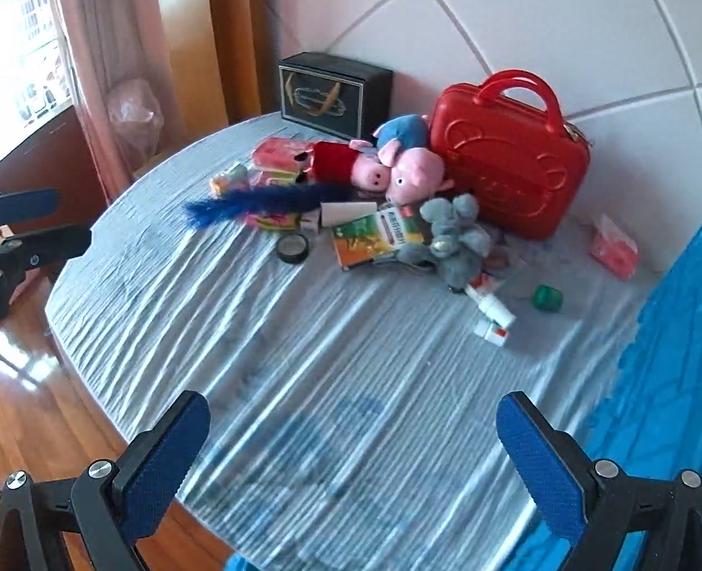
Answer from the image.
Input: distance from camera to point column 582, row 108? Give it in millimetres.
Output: 516 millimetres
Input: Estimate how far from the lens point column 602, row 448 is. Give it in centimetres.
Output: 26.2 centimetres
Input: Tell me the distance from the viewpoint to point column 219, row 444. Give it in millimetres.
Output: 400 millimetres
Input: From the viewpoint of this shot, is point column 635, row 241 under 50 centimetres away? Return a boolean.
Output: false
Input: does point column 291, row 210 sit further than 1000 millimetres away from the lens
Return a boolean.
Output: false
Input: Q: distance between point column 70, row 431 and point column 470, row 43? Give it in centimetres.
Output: 194.4 centimetres
